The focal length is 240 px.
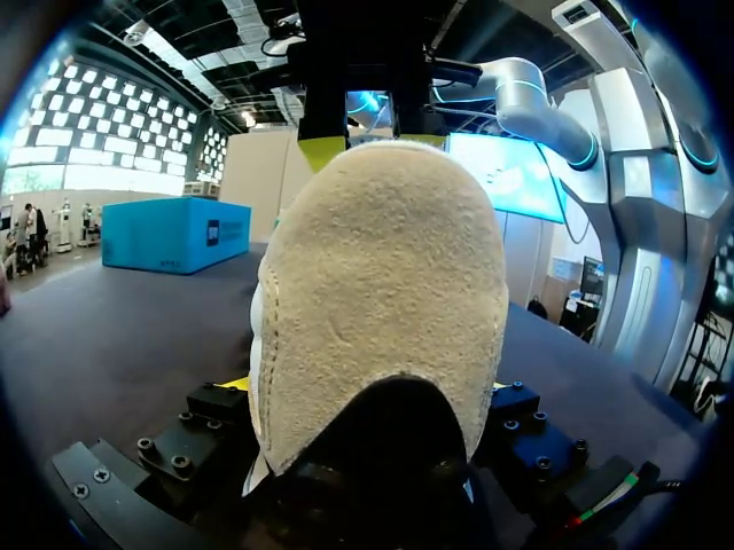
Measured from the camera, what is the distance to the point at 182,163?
14.133 feet

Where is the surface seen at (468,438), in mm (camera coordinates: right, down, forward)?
(32, 48, 58)

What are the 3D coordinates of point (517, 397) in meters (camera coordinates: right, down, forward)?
(0.063, 0.048, 0.077)

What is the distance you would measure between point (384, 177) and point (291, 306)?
4.1 cm

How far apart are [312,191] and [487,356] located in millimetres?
68

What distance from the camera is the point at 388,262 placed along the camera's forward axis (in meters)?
0.060

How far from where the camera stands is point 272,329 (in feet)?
0.198

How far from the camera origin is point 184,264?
0.346 meters

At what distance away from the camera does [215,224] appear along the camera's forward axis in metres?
0.441

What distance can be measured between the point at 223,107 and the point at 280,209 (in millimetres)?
4461

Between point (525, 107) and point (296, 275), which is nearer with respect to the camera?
point (296, 275)

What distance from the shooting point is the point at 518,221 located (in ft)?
6.966

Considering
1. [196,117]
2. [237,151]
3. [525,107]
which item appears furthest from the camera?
[196,117]

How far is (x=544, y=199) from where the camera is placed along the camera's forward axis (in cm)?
140.1

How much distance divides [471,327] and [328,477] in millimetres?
55

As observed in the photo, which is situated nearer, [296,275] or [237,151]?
[296,275]

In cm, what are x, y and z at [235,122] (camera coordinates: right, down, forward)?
(-336.5, -413.9, 465.0)

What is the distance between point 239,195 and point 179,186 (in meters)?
4.088

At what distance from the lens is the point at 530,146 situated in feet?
4.444

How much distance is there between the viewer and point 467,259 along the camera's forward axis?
0.202 ft

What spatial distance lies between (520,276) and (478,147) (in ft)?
4.753

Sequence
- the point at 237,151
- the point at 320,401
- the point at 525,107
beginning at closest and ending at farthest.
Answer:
the point at 320,401 → the point at 525,107 → the point at 237,151

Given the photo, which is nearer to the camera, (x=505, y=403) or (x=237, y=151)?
(x=505, y=403)
